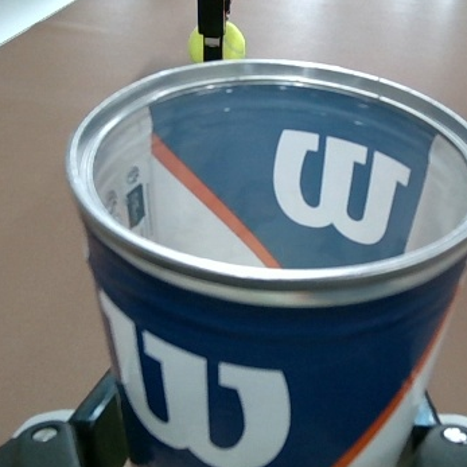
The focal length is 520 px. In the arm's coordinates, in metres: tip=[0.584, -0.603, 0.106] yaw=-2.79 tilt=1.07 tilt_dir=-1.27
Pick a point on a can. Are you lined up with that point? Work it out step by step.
Can: pixel (280, 315)
Spot straight below the gripper: below the image
Error right in the image ≈ 0.001 m
Error up in the image ≈ -0.046 m (as if seen from straight overhead; perspective puts the point's pixel above the landing spot)
Image right, in the arm's axes = (cos(yaw), sin(yaw)) = (cos(-2.79), sin(-2.79)) = (-0.939, -0.344)
Image up, in the arm's axes = (-sin(yaw), cos(yaw)) = (0.344, -0.939)
Move = error right × image right + error up × image up = 0.001 × (-0.939, -0.344) + (-0.046) × (0.344, -0.939) = (-0.017, 0.043) m
Target = tip + move = (0.584, -0.603) + (-0.017, 0.043) = (0.567, -0.560) m
Distance to move = √((-0.017)² + 0.043²) = 0.046 m
Lined up (within 0.02 m)? 0.046 ≥ 0.02, so no
